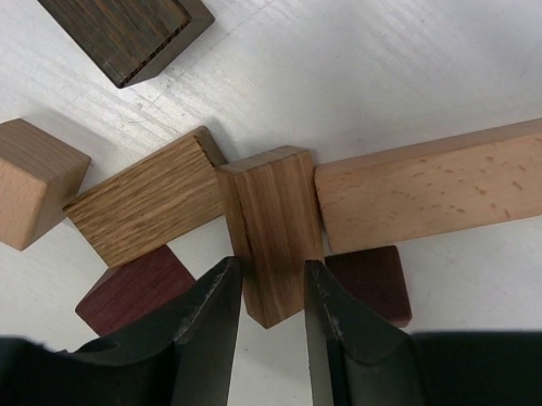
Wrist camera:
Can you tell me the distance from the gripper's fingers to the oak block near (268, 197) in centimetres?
2.7

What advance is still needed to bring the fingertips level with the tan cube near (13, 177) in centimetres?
1.2

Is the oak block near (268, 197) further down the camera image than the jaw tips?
no

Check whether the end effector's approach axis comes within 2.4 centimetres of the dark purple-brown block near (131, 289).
no

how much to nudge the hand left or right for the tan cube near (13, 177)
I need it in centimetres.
8.1 left

